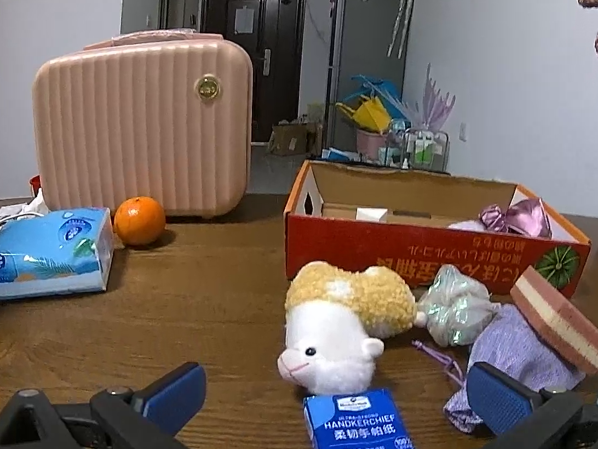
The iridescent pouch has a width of 0.053 meters.
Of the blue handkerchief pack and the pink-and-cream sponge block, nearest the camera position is the blue handkerchief pack.
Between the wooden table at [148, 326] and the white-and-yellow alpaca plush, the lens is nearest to the white-and-yellow alpaca plush.
